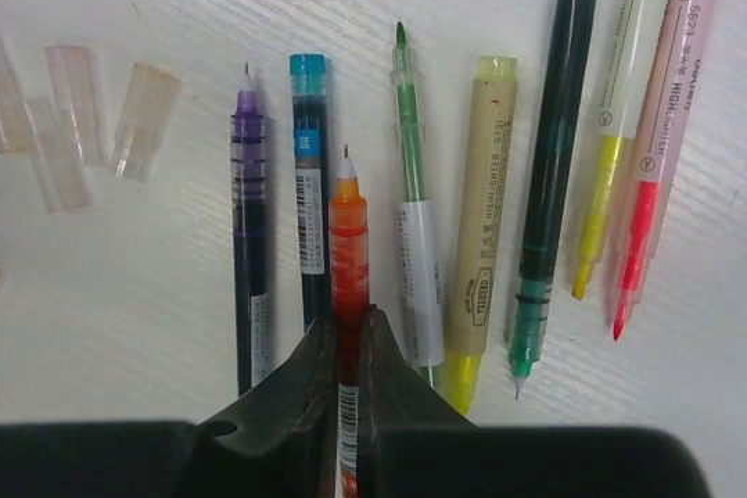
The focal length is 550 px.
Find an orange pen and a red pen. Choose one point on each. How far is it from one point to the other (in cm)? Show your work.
Orange pen: pixel (349, 249), depth ≈ 13.3 cm
Red pen: pixel (672, 85), depth ≈ 13.1 cm
Difference in the image plane ≈ 8.8 cm
Depth difference = 13.3 - 13.1 = 0.2 cm
Distance = √(difference in the image plane² + depth difference²) = √(8.8² + 0.2²) = 8.8 cm
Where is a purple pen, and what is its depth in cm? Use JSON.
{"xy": [248, 124], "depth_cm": 14.7}
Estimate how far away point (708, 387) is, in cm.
15.6
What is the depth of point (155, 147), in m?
0.157
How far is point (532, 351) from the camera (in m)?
0.154
